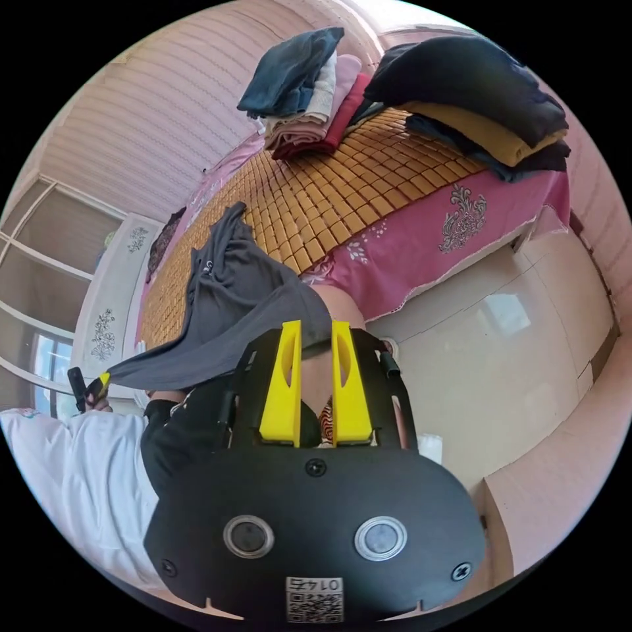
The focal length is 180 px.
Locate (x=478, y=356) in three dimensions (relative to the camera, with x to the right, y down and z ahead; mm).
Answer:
(497, 102, 426)

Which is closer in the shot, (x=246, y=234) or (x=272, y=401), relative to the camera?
(x=272, y=401)

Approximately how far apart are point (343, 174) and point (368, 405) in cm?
33.4

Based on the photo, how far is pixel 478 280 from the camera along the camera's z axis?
18.30 inches

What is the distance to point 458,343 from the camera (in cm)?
46.9

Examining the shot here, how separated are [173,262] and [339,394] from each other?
0.945 metres

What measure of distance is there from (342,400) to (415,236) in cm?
24.3

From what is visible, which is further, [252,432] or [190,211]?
[190,211]

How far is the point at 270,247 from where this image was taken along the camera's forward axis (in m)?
0.286

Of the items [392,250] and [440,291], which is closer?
[392,250]

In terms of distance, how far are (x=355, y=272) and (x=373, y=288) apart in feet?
0.172

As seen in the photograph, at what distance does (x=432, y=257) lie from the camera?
256 millimetres

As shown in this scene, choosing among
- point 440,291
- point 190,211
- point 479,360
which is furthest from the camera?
point 190,211

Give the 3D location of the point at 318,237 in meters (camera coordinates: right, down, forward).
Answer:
(0.004, -0.115, 0.236)

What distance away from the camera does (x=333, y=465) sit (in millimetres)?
44

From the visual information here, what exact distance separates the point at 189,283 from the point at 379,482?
570 mm

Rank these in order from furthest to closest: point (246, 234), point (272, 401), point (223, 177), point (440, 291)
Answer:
point (223, 177) → point (440, 291) → point (246, 234) → point (272, 401)

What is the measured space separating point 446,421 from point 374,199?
60.8 cm

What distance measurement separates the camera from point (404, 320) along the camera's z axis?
0.580 metres

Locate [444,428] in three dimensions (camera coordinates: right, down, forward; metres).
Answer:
(0.397, 0.325, 0.427)

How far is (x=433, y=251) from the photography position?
0.244 meters

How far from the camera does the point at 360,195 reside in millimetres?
217

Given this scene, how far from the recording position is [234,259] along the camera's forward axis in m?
0.328
